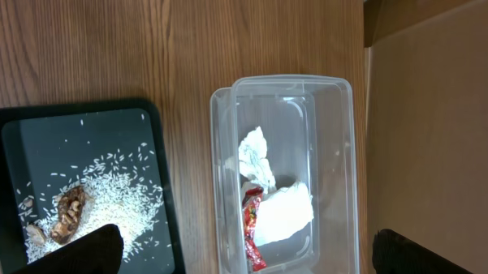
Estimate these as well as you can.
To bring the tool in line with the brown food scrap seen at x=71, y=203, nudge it left.
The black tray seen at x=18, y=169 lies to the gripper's left.
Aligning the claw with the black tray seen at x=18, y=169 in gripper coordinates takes 28 cm left and 9 cm down.
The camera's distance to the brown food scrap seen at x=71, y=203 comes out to 32 cm.
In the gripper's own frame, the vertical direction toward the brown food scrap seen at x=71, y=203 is down.
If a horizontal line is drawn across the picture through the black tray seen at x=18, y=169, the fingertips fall below it.
